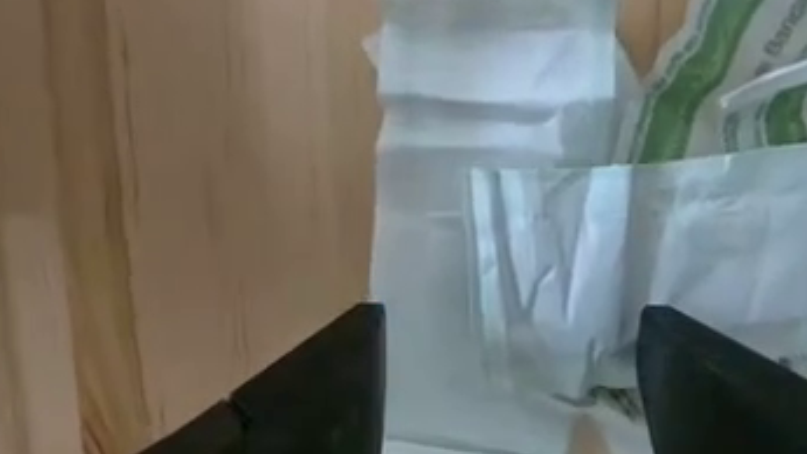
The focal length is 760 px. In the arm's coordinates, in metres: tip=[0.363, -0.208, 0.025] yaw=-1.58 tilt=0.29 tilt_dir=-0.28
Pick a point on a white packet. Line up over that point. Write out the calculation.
White packet: at (499, 317)
Where the gripper would land: (513, 343)
Error right in the image ~ -0.002 m
Error up in the image ~ 0.004 m
Image right, in the arm's axes = (cos(yaw), sin(yaw)) = (cos(-1.58), sin(-1.58)) = (-0.009, -1.000)
Image up, in the arm's axes = (-sin(yaw), cos(yaw)) = (1.000, -0.009)
Move = error right * image right + error up * image up = -0.002 * (-0.009, -1.000) + 0.004 * (1.000, -0.009) = (0.004, 0.002) m
Goal = tip + move = (0.363, -0.208) + (0.004, 0.002) = (0.367, -0.206) m
Length of the move = sqrt(0.004**2 + 0.002**2) = 0.004 m
Lined up before moving (within 0.02 m)? 0.004 < 0.02, so yes
